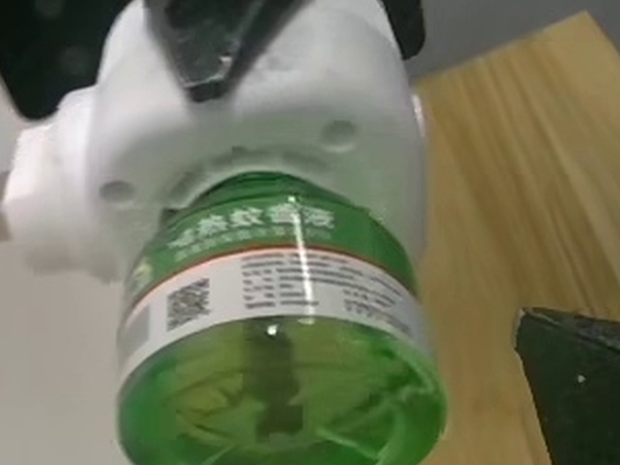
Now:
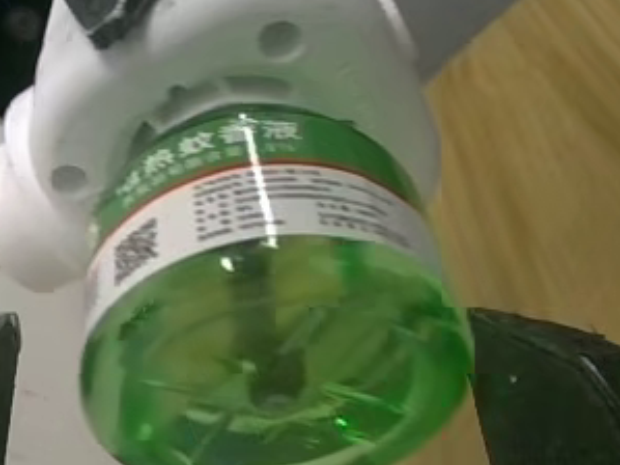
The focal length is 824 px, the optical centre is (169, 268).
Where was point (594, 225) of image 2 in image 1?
[457, 292]
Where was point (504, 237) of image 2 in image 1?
hidden
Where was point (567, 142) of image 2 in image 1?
[453, 212]
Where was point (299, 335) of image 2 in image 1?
moved
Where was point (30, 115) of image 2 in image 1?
moved
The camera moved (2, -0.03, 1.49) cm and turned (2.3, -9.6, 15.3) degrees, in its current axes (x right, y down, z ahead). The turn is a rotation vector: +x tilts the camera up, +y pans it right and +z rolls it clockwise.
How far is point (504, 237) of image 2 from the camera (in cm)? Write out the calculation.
In image 1: hidden, so can't triangulate
Depth ≈ 44.1 cm
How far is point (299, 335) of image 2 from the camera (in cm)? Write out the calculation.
In image 1: it moved, so can't triangulate
Depth ≈ 8.5 cm
